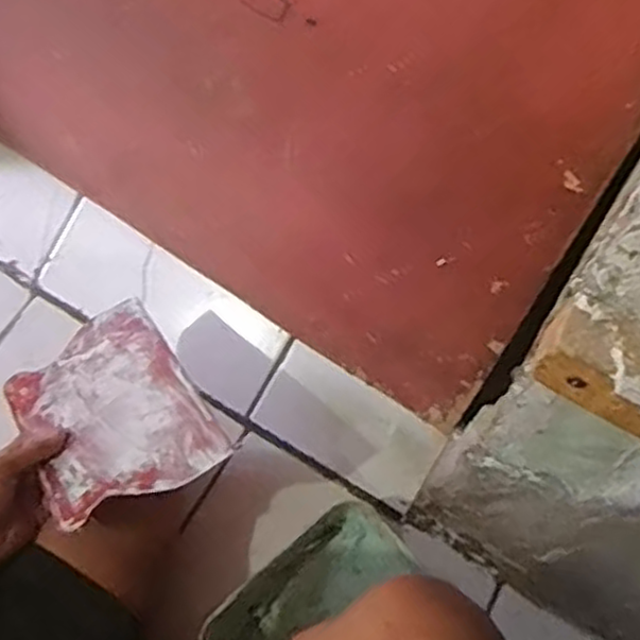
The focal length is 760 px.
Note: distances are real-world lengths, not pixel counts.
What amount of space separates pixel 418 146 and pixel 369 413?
1.381 ft

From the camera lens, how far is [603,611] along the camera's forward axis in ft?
2.299

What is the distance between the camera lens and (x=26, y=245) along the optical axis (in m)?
0.895

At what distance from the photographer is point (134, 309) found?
28.44 inches

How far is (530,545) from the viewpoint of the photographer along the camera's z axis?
664mm

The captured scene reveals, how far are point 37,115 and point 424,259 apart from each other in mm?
565

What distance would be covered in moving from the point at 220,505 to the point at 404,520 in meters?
0.194

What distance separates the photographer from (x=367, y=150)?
0.454m

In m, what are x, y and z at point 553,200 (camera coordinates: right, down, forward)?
(0.118, -0.061, 0.384)

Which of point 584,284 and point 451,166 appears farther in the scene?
point 451,166

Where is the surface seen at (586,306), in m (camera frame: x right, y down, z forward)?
(0.105, -0.005, 0.301)

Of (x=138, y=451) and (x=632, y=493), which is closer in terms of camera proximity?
(x=632, y=493)

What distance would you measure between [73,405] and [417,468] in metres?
0.344

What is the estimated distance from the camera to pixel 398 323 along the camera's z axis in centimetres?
61.6

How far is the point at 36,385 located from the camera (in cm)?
67.8

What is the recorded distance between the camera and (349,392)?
0.800 meters

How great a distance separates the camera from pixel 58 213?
89.0 cm

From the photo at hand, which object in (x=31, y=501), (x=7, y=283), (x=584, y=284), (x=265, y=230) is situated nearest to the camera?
(x=584, y=284)

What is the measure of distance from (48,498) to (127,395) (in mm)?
105

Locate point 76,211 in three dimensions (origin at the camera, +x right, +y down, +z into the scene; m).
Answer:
(-0.285, -0.127, 0.884)

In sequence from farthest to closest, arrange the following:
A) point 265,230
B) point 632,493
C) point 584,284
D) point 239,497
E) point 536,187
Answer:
point 239,497 > point 265,230 > point 632,493 > point 536,187 > point 584,284

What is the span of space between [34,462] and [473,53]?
0.476 m
